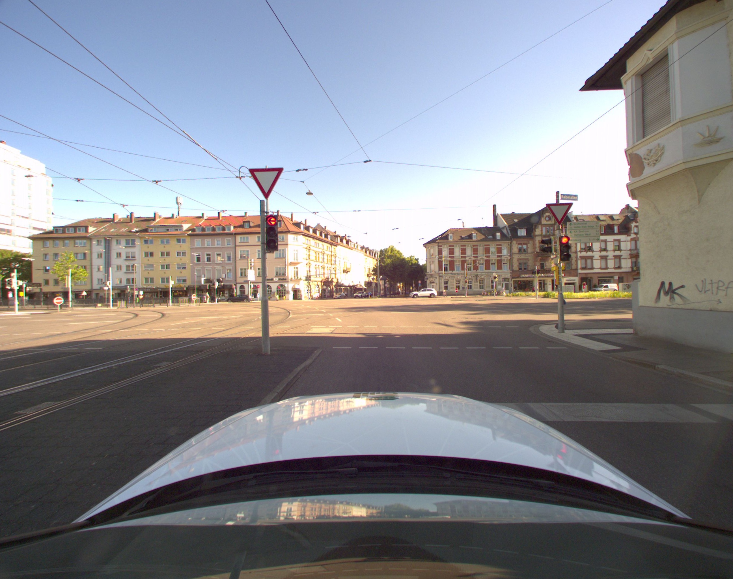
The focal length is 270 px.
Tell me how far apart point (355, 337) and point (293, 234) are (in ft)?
177

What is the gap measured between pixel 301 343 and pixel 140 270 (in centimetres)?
6981

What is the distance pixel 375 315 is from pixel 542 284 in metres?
62.1

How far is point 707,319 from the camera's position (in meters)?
5.98

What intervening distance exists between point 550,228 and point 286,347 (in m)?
64.8

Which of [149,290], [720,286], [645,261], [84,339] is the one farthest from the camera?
[149,290]

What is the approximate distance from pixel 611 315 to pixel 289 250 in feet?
177

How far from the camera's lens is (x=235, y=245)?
191ft

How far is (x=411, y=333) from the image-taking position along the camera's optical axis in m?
9.17

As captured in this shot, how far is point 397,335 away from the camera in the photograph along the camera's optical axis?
884cm

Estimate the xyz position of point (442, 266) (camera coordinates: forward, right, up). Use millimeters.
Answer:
(57497, 14909, 4389)

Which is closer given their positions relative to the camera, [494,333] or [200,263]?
[494,333]

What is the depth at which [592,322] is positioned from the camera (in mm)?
10612

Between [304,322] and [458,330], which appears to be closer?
[458,330]

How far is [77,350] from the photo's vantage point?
7.05 m

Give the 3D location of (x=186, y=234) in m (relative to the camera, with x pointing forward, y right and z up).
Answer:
(57.91, -39.17, 11.16)

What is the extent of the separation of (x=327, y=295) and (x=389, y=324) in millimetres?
59851

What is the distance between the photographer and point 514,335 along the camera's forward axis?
8751 millimetres

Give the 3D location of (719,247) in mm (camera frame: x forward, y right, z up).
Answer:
(5809, 7360, 853)

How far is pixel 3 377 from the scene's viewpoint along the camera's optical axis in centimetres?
476

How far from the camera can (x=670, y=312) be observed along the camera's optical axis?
22.1 feet

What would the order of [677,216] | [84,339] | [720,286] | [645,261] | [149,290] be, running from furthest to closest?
[149,290]
[84,339]
[645,261]
[677,216]
[720,286]

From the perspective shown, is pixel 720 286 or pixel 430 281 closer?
pixel 720 286
